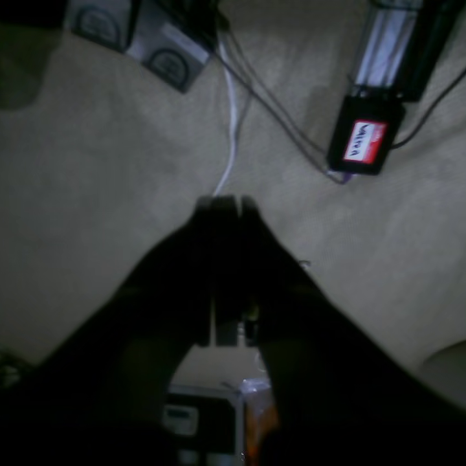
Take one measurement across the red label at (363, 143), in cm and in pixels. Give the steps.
Actual size ≈ 7.1 cm
Opposite edges: (357, 162), (372, 120)
Apparent size = √((372 - 357)² + (162 - 120)²) = 45 px
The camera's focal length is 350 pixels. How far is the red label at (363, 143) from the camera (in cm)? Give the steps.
Distance from the camera = focal length × actual size / apparent size = 350 × 7.1 / 45 = 55.2 cm
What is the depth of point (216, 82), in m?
0.56
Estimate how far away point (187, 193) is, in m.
0.68
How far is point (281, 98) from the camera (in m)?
0.59
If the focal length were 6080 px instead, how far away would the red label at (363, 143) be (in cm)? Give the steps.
Distance from the camera = focal length × actual size / apparent size = 6080 × 7.1 / 45 = 959.3 cm
